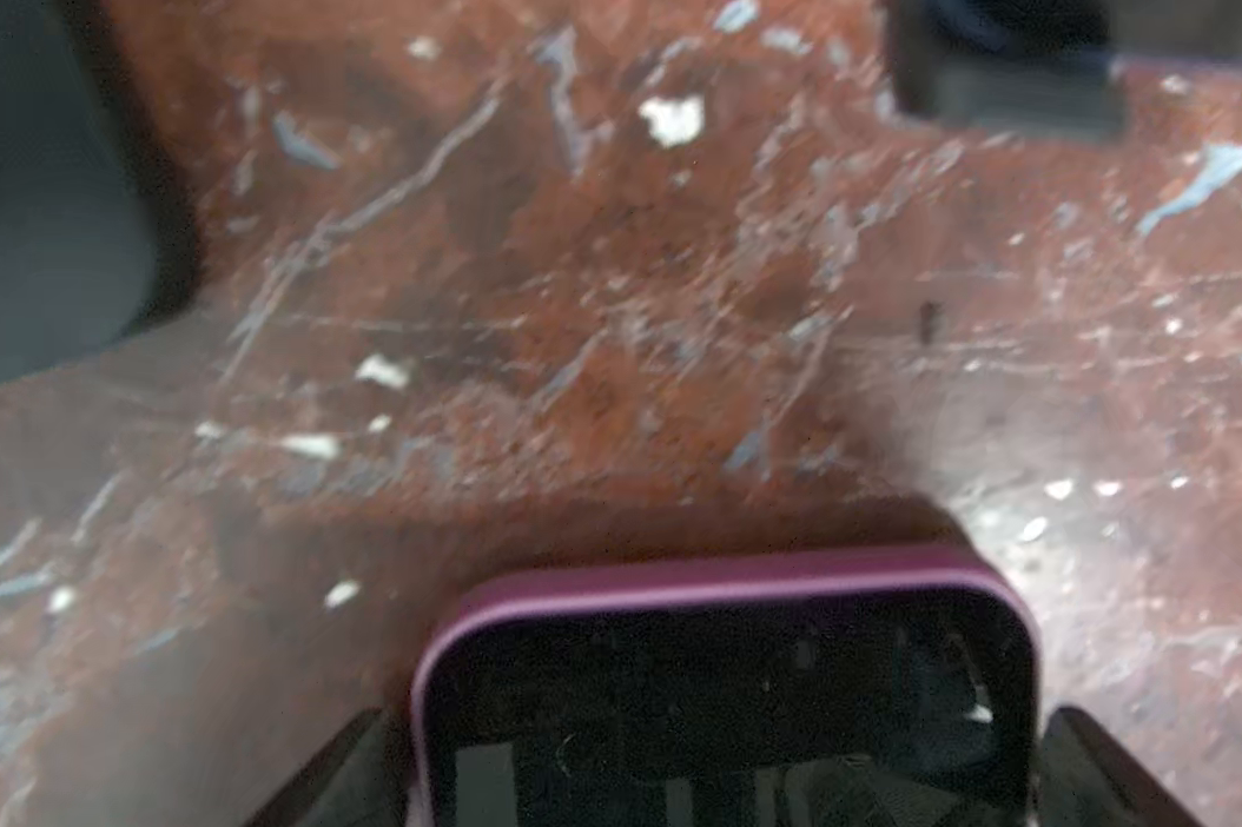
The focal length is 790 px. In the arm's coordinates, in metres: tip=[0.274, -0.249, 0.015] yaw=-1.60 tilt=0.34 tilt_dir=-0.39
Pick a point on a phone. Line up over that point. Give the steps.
Phone: pixel (726, 747)
Spot straight below the gripper: (719, 752)
Gap right in the image: about 0.000 m
Gap up in the image: about 0.005 m
Image right, in the arm's axes = (cos(yaw), sin(yaw)) = (cos(-1.60), sin(-1.60)) = (-0.029, -1.000)
Image up, in the arm's axes = (-sin(yaw), cos(yaw)) = (1.000, -0.029)
Move = gap right * image right + gap up * image up = 0.000 * (-0.029, -1.000) + 0.005 * (1.000, -0.029) = (0.005, 0.000) m
Target = tip + move = (0.274, -0.249) + (0.005, 0.000) = (0.279, -0.249) m
Length of the move = sqrt(0.005^2 + 0.000^2) = 0.005 m
Lined up before moving (within 0.02 m)? 0.005 < 0.02, so yes
